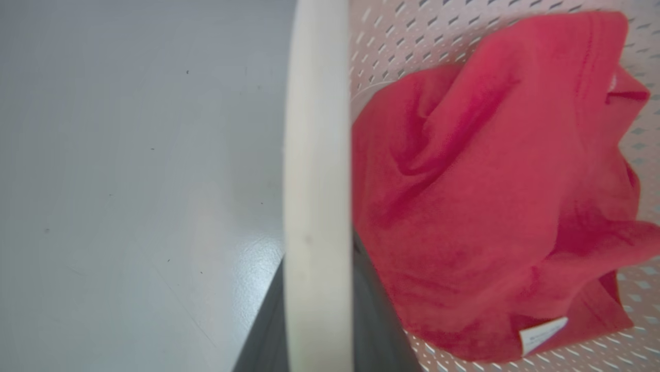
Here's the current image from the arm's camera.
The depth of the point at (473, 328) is 0.14 m.
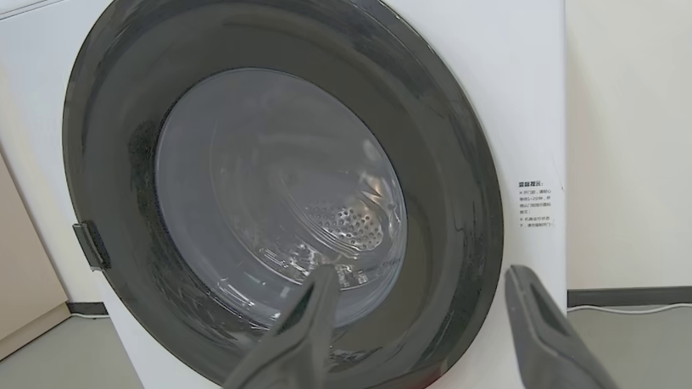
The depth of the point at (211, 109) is 0.45 m.
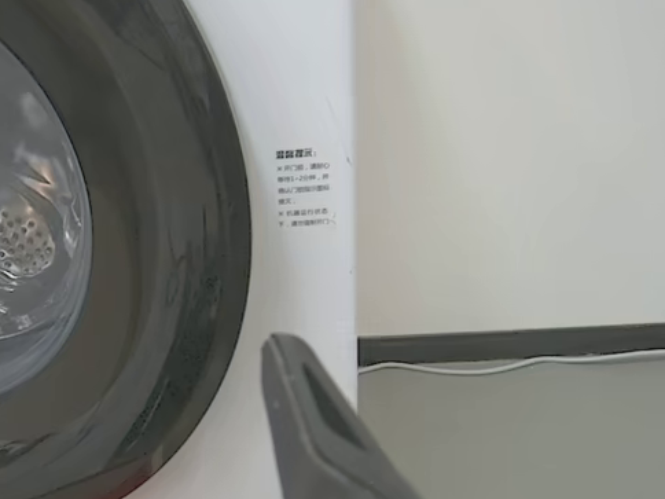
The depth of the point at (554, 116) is 0.83 m.
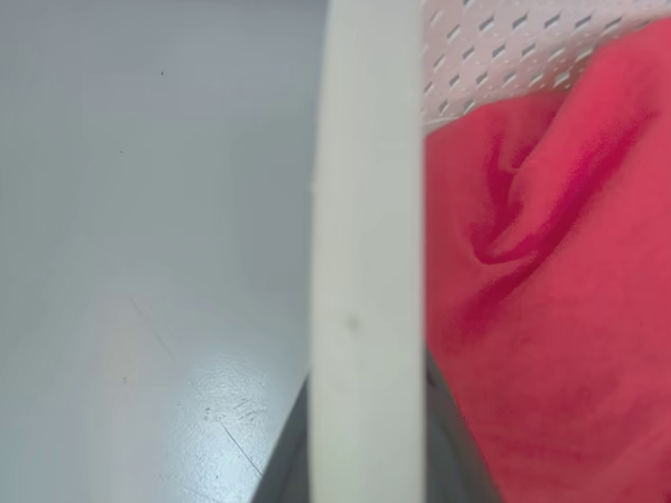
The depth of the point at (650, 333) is 0.12 m.
